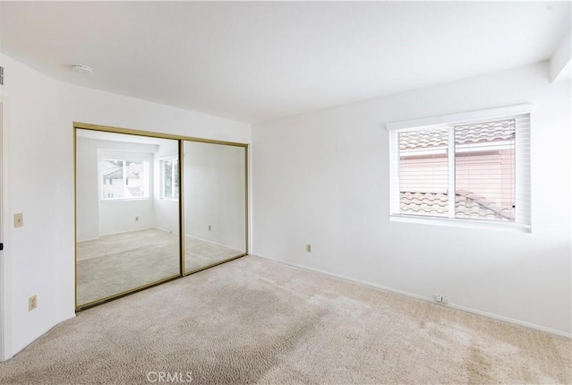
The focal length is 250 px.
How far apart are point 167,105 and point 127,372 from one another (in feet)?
9.95

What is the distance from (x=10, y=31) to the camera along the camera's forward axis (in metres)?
1.71

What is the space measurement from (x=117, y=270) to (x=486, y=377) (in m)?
4.02

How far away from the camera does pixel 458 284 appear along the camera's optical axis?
8.96ft

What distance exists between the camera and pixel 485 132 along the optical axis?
8.65ft

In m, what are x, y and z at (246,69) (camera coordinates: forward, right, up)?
(2.36, -0.37, 1.16)

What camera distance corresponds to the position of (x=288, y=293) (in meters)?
3.18

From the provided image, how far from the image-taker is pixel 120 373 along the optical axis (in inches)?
73.1

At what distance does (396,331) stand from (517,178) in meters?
1.89

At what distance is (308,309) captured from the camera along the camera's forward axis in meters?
2.78

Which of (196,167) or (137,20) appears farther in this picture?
(196,167)

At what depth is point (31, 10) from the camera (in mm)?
1496

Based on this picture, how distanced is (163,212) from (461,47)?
4.07 m

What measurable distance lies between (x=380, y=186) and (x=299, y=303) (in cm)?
175

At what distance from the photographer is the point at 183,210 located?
3799 mm

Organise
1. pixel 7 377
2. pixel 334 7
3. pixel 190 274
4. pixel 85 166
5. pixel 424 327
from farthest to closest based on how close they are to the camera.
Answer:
pixel 190 274
pixel 85 166
pixel 424 327
pixel 7 377
pixel 334 7

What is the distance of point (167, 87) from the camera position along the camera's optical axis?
278 centimetres

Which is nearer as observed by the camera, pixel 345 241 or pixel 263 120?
pixel 345 241

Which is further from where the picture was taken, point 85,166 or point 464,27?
point 85,166

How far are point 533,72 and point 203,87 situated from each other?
325 centimetres

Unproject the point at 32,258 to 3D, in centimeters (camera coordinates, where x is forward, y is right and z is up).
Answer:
(226, -229, -59)

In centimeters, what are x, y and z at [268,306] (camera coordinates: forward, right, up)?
(285, -19, -130)

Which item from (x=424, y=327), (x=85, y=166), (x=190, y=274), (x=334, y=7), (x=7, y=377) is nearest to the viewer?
(x=334, y=7)
